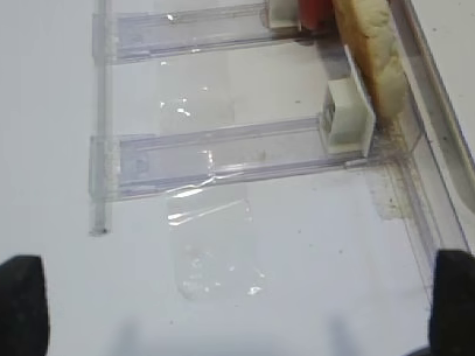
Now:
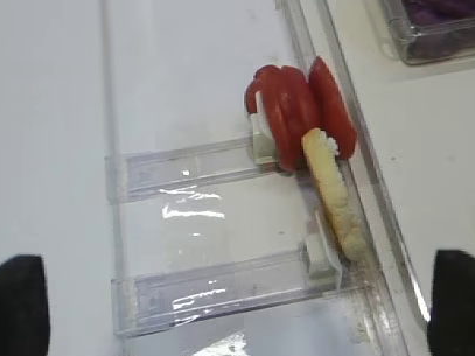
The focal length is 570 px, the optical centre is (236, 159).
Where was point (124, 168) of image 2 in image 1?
[115, 28]
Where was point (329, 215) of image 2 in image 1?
[362, 42]
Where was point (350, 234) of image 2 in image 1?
[389, 65]
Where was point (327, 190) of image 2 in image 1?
[361, 5]
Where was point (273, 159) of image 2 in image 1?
[292, 22]
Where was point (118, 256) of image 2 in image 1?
[101, 116]
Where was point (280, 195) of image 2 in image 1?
[298, 63]
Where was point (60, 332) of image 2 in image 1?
[23, 192]
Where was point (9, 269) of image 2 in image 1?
on the gripper
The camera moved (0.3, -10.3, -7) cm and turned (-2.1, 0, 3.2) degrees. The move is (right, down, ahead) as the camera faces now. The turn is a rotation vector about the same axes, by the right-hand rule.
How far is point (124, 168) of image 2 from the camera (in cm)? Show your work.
Same point in image 1: (115, 28)
Lens distortion: small
Without the rotation = (115, 28) rotated by (2.1, 0, -3.2) degrees = (106, 13)
Shift in y = 13 − 168 = -155 px
Pixels from centre = 13 − 159 = -146 px
Depth = (focal length × move down − pixels from centre × move ahead) ÷ shift = (570 × (-10.3) − (-146) × (-7)) ÷ (-155) = (-5871 − 1022) ÷ (-155) = -6893 ÷ (-155) = 44.5 cm
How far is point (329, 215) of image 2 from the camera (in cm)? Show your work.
Same point in image 1: (362, 42)
Lens distortion: small
Without the rotation = (362, 42) rotated by (2.1, 0, -3.2) degrees = (356, 13)
Shift in y = 13 − 215 = -202 px
Pixels from centre = 13 − 159 = -146 px
Depth = (focal length × move down − pixels from centre × move ahead) ÷ shift = (570 × (-10.3) − (-146) × (-7)) ÷ (-202) = (-5871 − 1022) ÷ (-202) = -6893 ÷ (-202) = 34.1 cm
